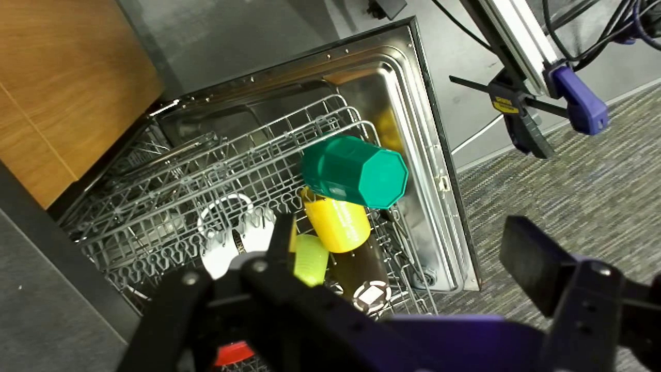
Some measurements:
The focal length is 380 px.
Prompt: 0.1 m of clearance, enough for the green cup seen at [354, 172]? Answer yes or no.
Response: yes

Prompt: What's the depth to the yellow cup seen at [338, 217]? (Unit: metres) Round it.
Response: approx. 0.55 m

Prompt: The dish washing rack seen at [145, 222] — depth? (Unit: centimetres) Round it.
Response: approx. 48 cm

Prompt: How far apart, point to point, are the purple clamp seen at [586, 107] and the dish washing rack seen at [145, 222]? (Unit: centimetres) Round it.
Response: approx. 52 cm

